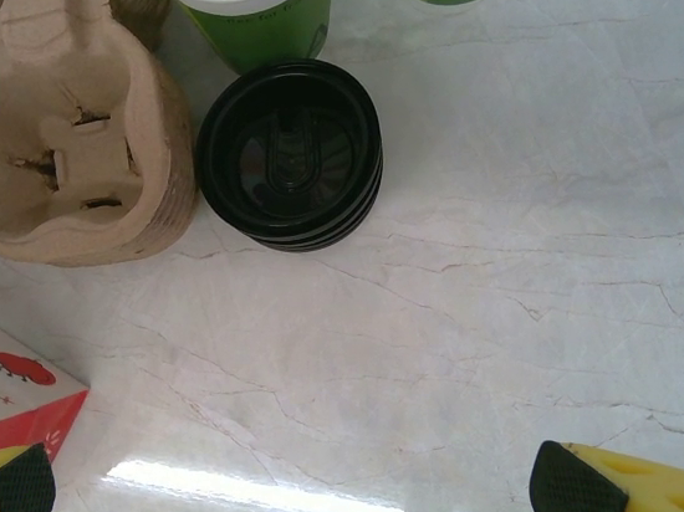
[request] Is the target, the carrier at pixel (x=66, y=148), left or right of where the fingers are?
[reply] left
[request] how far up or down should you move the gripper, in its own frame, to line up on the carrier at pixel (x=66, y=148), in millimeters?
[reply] up 25 mm
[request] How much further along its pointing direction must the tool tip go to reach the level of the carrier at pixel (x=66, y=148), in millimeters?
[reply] 193 mm
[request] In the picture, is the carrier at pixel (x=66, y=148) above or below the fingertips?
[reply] above
